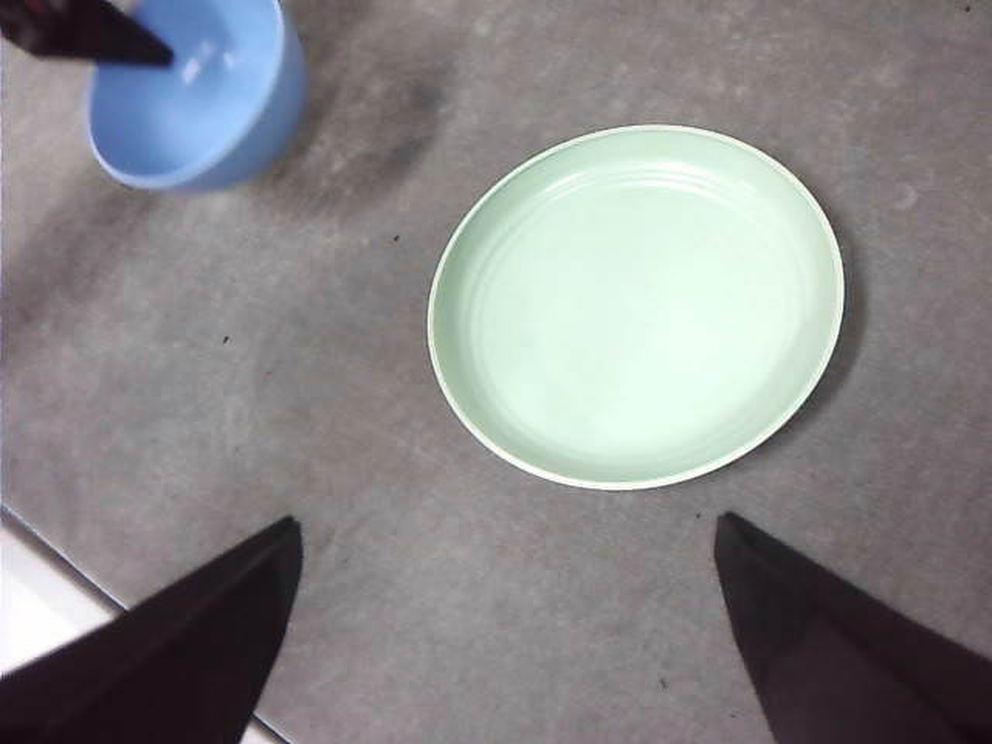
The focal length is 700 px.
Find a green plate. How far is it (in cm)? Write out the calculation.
Position in the image: (636, 303)
Edge pixels: (437, 382), (834, 233)
Span in the image = √((834 - 437)² + (382 - 233)²) = 424 px
True span ≈ 19.8 cm
Depth = focal length × true span / span in the image = 700 × 19.8 / 424 = 32.7 cm
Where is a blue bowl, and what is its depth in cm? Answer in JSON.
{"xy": [194, 86], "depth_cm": 45.5}
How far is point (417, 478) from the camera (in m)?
0.360
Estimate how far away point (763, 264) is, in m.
0.346
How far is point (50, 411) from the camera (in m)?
0.449
